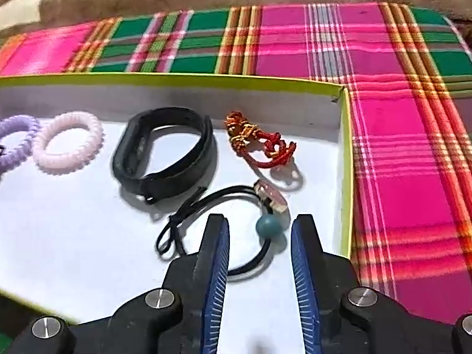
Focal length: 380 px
**If the black wristband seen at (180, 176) stays put and the teal bead seen at (267, 225) is nudged sideways toward it, is the teal bead seen at (267, 225) nudged right or left?**
left

**If this image were split down the middle into two tiles, which tile would lack the part of the plaid cloth seen at (454, 219), right or left?**
left

**Would pulling the plaid cloth seen at (454, 219) to the left bring it closer to the centre of the photo?**
yes

**If the black wristband and the teal bead seen at (267, 225) were both pushed rightward across the camera's view, which of the teal bead seen at (267, 225) or the black wristband would be in the lead?**
the teal bead

